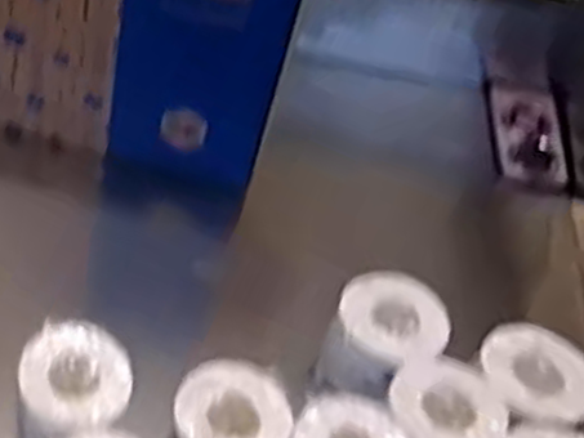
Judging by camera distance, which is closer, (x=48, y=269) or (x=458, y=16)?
(x=48, y=269)

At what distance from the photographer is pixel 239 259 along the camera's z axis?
5.559 feet

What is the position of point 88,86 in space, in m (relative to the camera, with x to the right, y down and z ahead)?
(-0.227, -0.149, 1.056)

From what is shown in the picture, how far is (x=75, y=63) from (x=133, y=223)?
24.7cm

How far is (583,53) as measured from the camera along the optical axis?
134.9 centimetres

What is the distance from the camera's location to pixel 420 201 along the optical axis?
1.553 m

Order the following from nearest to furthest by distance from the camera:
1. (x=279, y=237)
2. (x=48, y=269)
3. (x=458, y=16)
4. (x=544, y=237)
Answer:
(x=48, y=269), (x=544, y=237), (x=458, y=16), (x=279, y=237)

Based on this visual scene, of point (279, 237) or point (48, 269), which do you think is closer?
point (48, 269)

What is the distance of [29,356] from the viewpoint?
2.617 feet

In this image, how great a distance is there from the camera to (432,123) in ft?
5.023

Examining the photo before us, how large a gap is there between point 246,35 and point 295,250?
0.704 m

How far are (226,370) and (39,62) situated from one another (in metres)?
0.429

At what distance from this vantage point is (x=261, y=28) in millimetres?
994

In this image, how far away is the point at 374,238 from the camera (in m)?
1.596

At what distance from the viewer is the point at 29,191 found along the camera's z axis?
3.778ft

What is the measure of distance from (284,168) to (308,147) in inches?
2.13

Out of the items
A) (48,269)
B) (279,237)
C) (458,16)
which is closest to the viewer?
(48,269)

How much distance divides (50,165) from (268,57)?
0.319 metres

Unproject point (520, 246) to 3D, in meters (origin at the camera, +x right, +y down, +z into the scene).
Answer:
(0.290, 0.038, 1.381)

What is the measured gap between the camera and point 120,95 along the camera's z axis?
1.060 meters

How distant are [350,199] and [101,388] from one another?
87.0 centimetres

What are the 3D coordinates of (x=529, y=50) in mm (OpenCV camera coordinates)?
(309, -229, 1425)

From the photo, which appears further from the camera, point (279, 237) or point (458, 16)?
point (279, 237)
